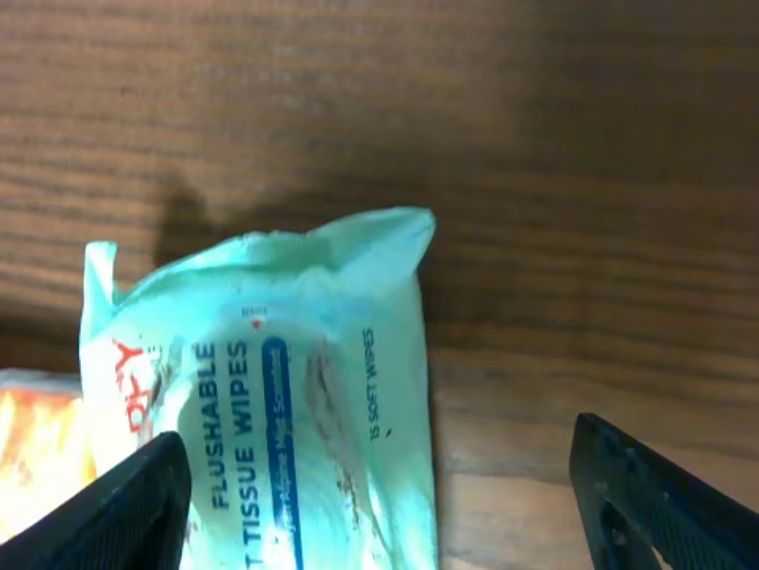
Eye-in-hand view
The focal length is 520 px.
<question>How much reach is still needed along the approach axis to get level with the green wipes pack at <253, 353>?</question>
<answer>About 0.3 inches.</answer>
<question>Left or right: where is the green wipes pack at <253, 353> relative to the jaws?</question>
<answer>Easy: left.</answer>
